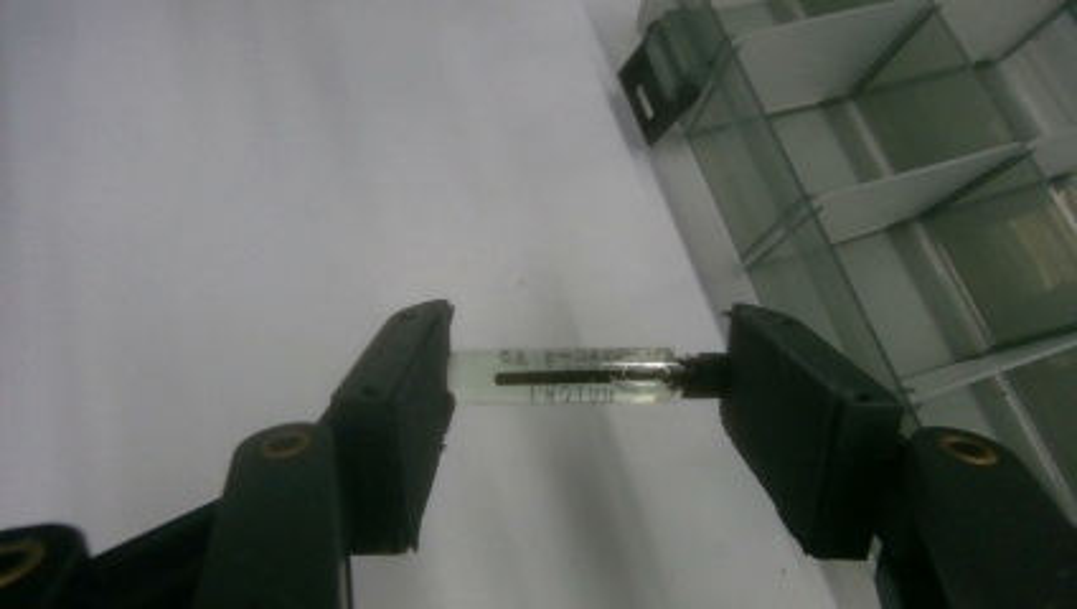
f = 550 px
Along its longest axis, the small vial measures 0.036 m.
